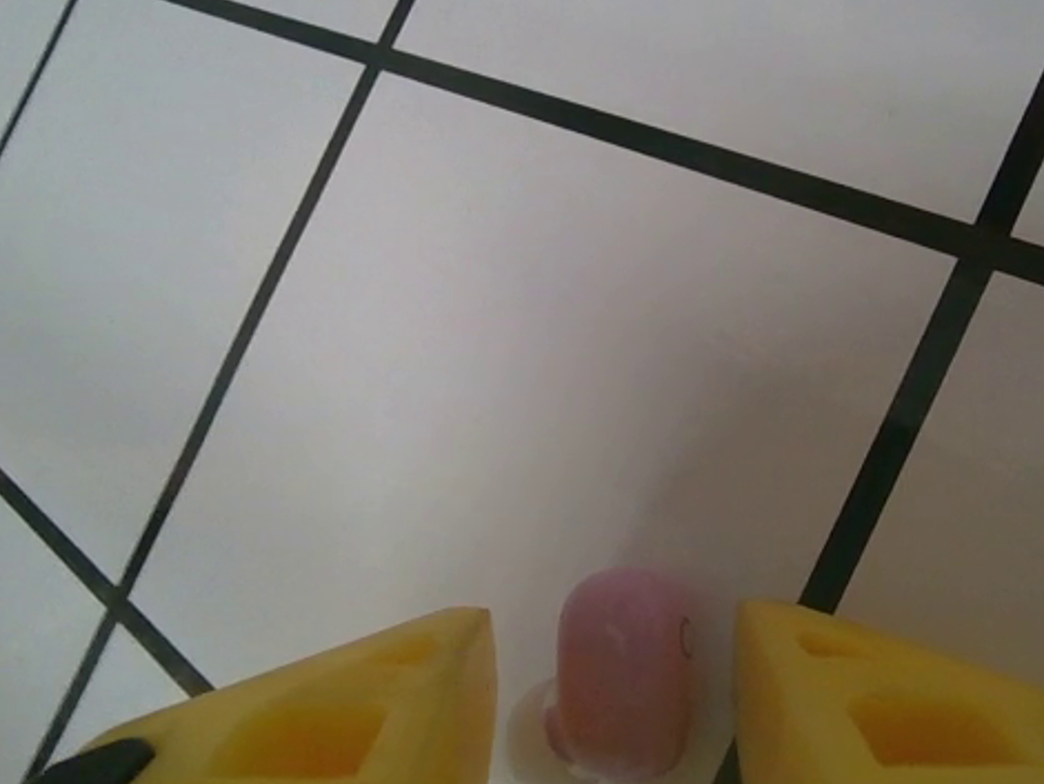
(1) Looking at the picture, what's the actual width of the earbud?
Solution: ~1.5 cm
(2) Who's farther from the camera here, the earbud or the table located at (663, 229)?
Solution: the table
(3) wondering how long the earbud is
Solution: ~2.1 cm
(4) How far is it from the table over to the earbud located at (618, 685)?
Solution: ~5.5 cm
